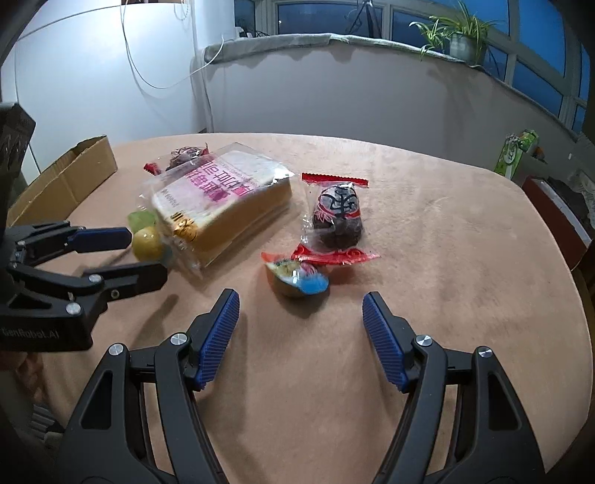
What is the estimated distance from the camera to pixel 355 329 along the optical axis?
0.383 feet

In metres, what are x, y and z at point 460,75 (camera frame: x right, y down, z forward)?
(0.480, -0.475, 0.425)

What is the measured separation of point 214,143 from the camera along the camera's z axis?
30.1 centimetres

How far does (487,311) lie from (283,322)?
0.141 meters

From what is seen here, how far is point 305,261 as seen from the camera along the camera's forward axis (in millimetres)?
134

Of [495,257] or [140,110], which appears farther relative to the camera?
[140,110]

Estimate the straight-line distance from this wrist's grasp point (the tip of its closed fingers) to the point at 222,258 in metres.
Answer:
0.063

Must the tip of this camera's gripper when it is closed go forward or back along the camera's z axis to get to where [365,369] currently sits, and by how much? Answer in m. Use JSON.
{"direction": "back", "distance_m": 0.029}

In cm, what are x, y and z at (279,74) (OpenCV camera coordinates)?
(-5.8, -49.3, 57.7)

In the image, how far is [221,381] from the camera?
0.312 feet

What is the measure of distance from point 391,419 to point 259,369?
7.3 centimetres

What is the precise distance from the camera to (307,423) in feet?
0.266

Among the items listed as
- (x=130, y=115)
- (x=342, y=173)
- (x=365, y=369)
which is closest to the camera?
(x=365, y=369)

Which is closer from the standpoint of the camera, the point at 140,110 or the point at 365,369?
the point at 365,369

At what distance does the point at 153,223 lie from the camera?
14.0 centimetres

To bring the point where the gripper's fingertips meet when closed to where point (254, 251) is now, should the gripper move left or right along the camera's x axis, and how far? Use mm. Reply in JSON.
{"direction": "left", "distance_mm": 32}

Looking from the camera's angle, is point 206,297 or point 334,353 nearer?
point 334,353

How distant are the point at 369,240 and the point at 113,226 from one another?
0.247 m

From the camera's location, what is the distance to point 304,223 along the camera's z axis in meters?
0.179

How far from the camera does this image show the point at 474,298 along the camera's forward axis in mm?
123

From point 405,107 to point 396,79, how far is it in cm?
9.1

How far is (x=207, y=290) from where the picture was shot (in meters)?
0.135

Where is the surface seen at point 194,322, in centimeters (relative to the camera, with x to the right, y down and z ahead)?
(-4.4, 3.7, 8.5)

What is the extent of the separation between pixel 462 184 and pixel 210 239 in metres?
0.280

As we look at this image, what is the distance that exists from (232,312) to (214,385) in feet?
0.137

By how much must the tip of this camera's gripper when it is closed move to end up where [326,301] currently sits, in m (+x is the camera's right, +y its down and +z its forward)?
(0.015, 0.002, 0.001)

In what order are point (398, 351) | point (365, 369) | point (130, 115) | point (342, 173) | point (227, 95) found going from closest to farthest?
point (398, 351) → point (365, 369) → point (342, 173) → point (130, 115) → point (227, 95)
